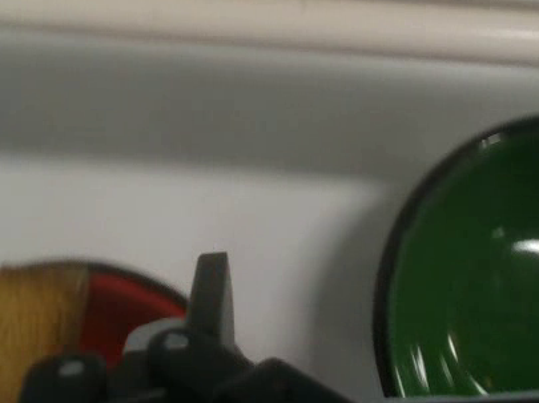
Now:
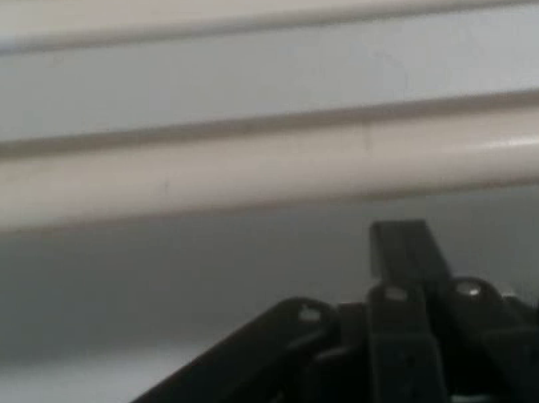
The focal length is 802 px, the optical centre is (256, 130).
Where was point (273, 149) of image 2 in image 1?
[235, 0]
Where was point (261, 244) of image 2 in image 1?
[230, 95]
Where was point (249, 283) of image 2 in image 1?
[215, 124]
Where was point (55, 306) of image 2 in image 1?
[60, 114]
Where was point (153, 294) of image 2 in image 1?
[138, 119]
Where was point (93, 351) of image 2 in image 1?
[85, 154]
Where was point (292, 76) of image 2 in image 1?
out of view
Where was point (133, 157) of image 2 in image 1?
out of view
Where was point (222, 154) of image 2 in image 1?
out of view
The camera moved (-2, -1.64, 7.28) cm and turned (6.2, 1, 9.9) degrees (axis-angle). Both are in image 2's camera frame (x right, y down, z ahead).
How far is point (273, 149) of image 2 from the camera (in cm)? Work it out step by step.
Match in image 1: (235, 0)
Lens distortion: small
Corrected for the turn = (235, 0) rotated by (-6.2, -1, -9.9) degrees = (207, 94)
Shift in x = 207 − 273 = -66 px
Pixels from centre = 207 − 256 = -49 px
Depth = (focal length × move right − pixels from centre × move ahead) / shift = (802 × (-2) − (-49) × 7.28) / (-66) = (-1604 − (-356.72)) / (-66) = -1247.28 / (-66) = 18.9 cm
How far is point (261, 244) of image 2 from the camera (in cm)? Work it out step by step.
Match in image 1: (230, 95)
Lens distortion: small
Corrected for the turn = (230, 95) rotated by (-6.2, -1, -9.9) degrees = (218, 188)
Shift in y = 188 − 244 = -56 px
Pixels from centre = 188 − 130 = 58 px
Depth = (focal length × move down − pixels from centre × move ahead) / shift = (802 × (-1.64) − 58 × 7.28) / (-56) = (-1315.28 − 422.24) / (-56) = -1737.52 / (-56) = 31.0 cm
